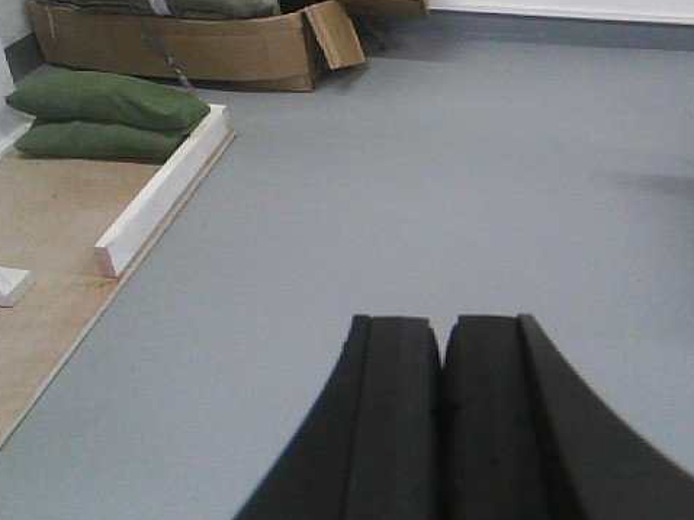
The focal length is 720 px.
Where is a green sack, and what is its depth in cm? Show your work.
Pixel: (67, 95)
Edge pixels: (105, 121), (110, 75)
Span in pixels = √((110 - 105)² + (121 - 75)²) = 46 px
Physical span ≈ 12.4 cm
Distance = focal length · physical span / span in pixels = 720 · 12.4 / 46 = 194.1 cm
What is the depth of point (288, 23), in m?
2.208
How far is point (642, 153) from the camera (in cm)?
204.7
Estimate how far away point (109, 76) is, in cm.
191.3
